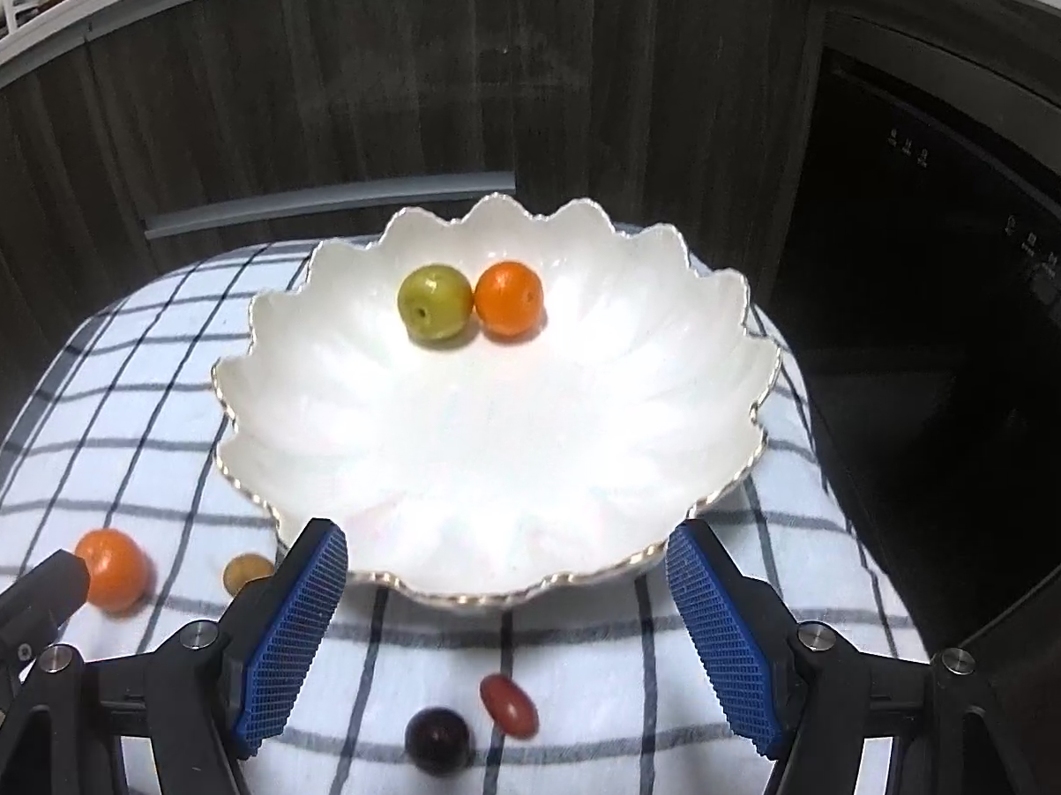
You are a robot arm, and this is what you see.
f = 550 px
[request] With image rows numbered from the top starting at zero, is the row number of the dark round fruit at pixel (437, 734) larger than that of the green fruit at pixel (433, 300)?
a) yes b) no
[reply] a
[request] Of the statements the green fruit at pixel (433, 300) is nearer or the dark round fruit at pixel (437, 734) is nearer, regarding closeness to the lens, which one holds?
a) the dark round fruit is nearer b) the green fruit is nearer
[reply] a
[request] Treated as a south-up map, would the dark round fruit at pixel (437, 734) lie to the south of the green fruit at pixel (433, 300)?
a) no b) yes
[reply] a
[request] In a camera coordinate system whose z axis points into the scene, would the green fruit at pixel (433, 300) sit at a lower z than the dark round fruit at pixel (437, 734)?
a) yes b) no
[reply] b
